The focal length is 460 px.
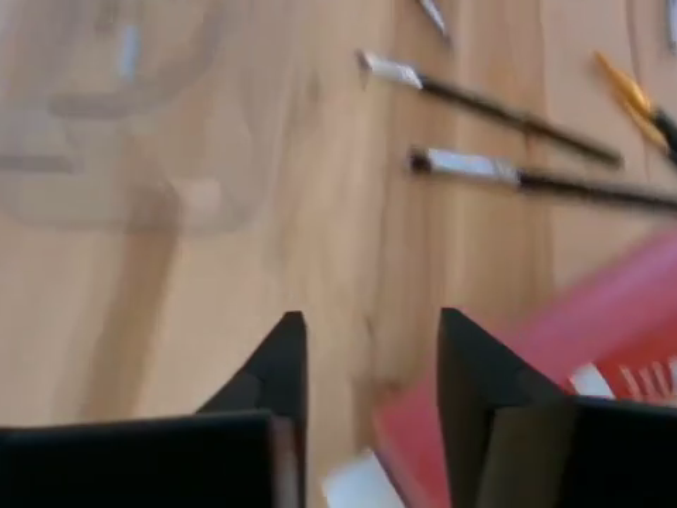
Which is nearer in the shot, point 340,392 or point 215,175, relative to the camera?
point 340,392

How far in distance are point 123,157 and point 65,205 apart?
0.04 metres

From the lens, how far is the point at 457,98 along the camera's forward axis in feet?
0.78

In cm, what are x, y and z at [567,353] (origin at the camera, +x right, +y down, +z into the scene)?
(7.3, 3.2, 14.9)

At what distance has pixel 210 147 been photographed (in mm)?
238

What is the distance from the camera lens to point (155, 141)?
24.2 centimetres

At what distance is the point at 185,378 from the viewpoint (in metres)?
0.20

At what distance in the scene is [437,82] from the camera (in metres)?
0.24

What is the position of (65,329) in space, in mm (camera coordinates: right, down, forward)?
(-129, 36, 208)

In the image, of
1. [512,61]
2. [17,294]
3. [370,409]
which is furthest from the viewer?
[512,61]

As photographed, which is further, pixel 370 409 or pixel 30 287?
pixel 30 287

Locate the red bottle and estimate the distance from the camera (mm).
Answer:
(598, 359), 145 mm

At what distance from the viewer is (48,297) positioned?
21.4cm

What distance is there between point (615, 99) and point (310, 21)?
0.546 ft

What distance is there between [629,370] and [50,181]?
0.27m

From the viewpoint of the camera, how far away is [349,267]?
210mm

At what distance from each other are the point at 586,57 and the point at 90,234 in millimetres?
270

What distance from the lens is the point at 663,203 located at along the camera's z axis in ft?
0.69
